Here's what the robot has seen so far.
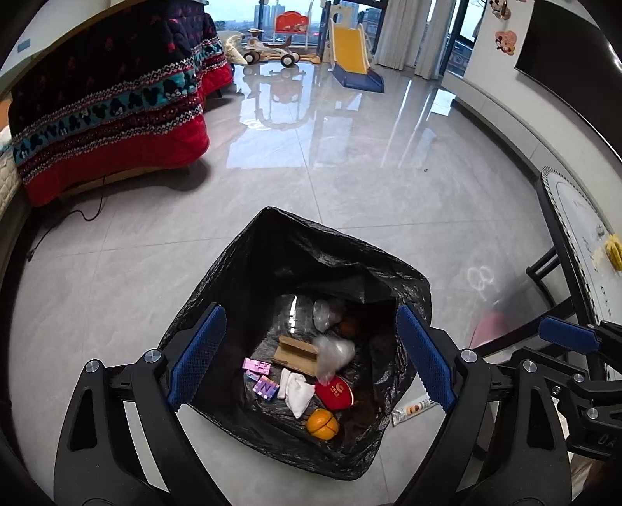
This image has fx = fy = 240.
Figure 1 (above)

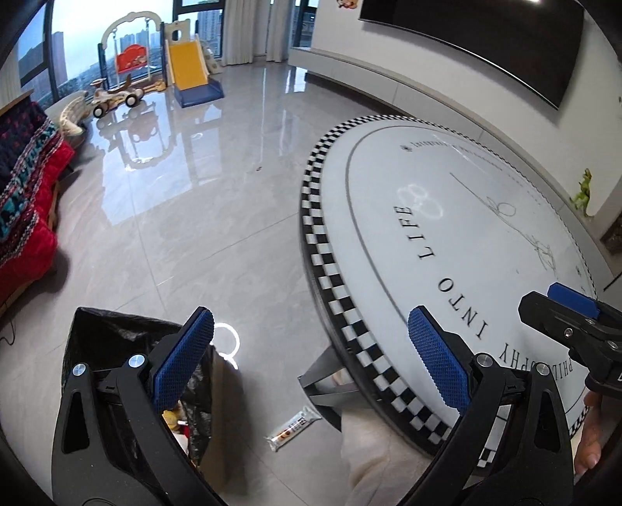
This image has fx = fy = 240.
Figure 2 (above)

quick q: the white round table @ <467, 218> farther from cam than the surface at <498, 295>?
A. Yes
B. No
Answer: A
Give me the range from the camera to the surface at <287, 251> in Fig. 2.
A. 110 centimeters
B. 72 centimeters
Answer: B
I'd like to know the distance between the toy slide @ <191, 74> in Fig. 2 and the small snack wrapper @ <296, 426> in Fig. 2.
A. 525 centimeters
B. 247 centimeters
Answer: B
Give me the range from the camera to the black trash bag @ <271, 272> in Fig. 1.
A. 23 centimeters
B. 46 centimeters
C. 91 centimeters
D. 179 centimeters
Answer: B
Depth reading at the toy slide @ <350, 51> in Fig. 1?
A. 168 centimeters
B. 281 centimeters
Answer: A
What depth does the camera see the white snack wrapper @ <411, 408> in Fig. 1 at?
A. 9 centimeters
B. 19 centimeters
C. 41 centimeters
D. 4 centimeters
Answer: C
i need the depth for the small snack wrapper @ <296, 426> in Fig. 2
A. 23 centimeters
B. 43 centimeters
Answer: B
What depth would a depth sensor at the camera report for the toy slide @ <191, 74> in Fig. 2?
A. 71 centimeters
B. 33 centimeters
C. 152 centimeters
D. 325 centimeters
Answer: C
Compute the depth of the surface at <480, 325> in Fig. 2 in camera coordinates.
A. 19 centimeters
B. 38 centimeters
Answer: A
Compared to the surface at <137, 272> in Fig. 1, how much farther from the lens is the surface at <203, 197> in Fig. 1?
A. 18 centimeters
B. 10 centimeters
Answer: A
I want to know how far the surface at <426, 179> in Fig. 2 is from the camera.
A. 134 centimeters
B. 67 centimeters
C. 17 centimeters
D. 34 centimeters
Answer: D
